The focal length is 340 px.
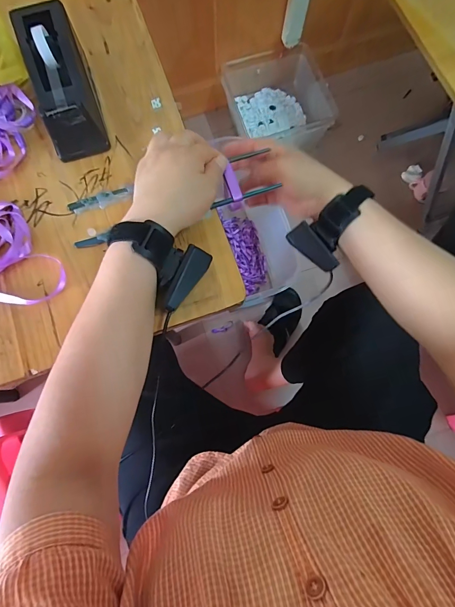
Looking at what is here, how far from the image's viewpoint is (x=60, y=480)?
25.4 centimetres

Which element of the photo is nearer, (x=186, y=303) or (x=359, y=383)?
(x=186, y=303)

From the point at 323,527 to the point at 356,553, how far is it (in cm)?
2.6

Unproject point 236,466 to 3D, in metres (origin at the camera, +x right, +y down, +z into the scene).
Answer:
(0.009, 0.175, 0.367)

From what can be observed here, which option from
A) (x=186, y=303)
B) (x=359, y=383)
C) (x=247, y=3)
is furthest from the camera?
(x=247, y=3)

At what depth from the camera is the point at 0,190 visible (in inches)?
15.24

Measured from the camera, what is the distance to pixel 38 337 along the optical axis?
351 mm

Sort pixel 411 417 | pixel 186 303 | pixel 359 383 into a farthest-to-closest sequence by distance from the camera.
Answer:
pixel 359 383 > pixel 411 417 > pixel 186 303

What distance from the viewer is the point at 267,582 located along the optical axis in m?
0.211

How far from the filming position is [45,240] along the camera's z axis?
37.2 cm

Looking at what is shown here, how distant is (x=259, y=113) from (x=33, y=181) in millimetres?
1057

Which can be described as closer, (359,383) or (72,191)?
(72,191)

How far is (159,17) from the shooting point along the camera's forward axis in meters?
0.919

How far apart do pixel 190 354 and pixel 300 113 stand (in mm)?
935

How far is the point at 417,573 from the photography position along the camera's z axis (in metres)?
0.188

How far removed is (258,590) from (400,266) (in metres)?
0.321

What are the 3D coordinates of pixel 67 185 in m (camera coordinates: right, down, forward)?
(-0.184, -0.135, 0.389)

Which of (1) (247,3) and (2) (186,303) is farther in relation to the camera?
(1) (247,3)

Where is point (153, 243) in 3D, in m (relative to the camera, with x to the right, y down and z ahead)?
(-0.066, -0.053, 0.304)

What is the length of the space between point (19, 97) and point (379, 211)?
430 millimetres

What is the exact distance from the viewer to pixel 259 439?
39.8cm

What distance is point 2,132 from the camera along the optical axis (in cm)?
38.6

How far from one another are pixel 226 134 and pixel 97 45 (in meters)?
0.889
